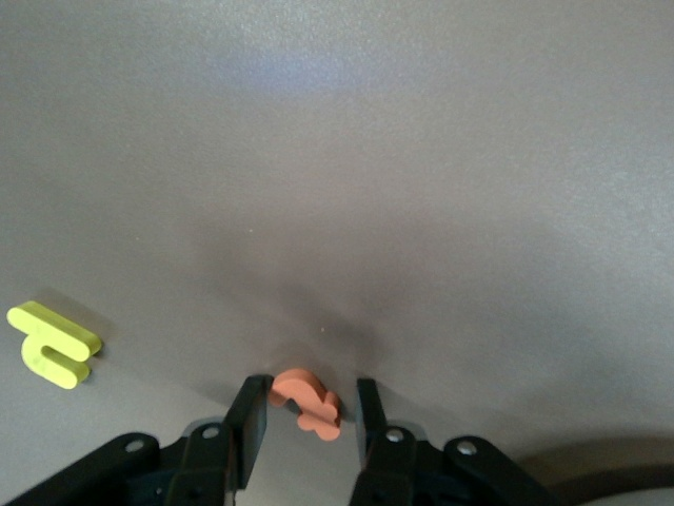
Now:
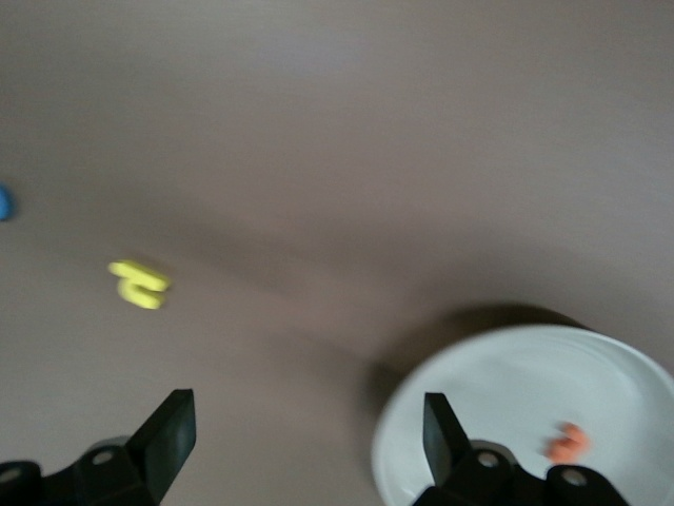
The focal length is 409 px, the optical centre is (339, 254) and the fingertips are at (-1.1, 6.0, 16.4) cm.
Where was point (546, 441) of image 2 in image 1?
out of view
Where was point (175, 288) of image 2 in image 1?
[110, 354]
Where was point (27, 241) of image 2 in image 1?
out of view
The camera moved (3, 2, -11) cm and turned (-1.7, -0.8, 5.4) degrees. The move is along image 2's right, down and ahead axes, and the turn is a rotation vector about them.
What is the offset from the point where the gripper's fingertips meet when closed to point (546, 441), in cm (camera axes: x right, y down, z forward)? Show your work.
Same point in image 1: out of view, so can't triangulate
Depth by eye ~ 28.1 cm
Right of the camera ~ 14.4 cm
Down from the camera ~ 13.0 cm
Offset = (right, down, depth) - fingertips = (14.4, 13.0, 28.1) - (-1.1, 6.0, 16.4) = (15.5, 7.0, 11.7) cm
Would the fingertips close on that exact spot? no
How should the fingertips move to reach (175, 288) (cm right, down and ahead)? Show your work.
Same point in image 1: (110, 354)
Lens distortion: small
Corrected for the turn = (110, 354) rotated by (1.7, 0.8, -5.4) degrees = (129, 361)
Shift in y = 361 - 288 = 73 px
Pixels from centre = 361 - 254 = 107 px
Depth = (focal length * move down - pixels from centre * move ahead) / shift = (409 * 2 - 107 * (-11)) / 73 = (818 - (-1177)) / 73 = 1995 / 73 = 27.3 cm
Right of the camera = (x - centre x) * depth / focal length = (175 - 339) * 27.3 / 409 = -10.9 cm
Down from the camera = (y - centre y) * depth / focal length = (288 - 254) * 27.3 / 409 = 2.3 cm
Offset = (right, down, depth) - fingertips = (-10.9, 2.3, 27.3) - (-1.1, 6.0, 16.4) = (-9.8, -3.7, 10.9) cm
Would the fingertips close on that exact spot? no
